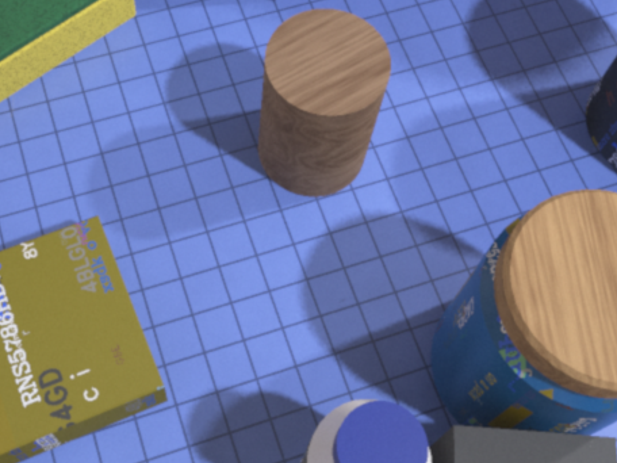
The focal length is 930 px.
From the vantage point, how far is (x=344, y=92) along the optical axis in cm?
37.3

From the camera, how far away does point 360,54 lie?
15.00 inches

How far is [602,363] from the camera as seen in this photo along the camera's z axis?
0.994 ft

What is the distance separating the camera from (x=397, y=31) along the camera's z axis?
480 mm

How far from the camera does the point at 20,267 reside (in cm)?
38.5

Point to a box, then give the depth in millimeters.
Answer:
(43, 344), 374 millimeters

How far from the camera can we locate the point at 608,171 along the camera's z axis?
0.458 metres

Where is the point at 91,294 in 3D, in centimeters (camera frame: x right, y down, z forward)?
(-9.1, 2.6, 38.4)

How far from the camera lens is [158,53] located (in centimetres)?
46.3

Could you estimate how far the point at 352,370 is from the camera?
0.408m
